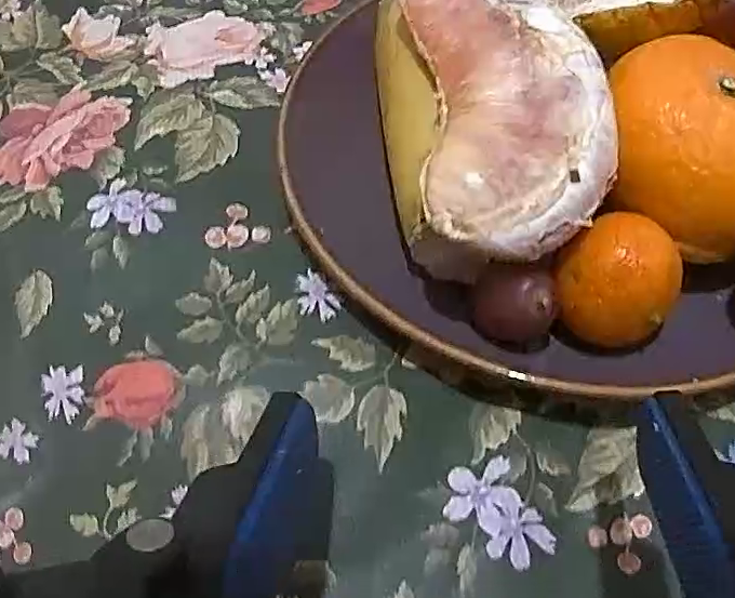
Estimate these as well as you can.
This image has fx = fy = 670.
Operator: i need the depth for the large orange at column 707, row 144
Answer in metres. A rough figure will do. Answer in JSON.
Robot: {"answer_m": 0.14}
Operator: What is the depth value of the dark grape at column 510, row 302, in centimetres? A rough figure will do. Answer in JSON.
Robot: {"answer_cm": 15}
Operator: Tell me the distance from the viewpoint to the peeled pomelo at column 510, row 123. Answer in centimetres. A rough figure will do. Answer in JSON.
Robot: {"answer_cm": 15}
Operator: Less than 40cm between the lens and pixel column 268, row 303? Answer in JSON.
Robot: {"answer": true}
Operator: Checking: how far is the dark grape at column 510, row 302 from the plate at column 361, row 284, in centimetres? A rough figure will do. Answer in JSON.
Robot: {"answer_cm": 4}
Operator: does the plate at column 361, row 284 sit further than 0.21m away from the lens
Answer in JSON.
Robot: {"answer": false}
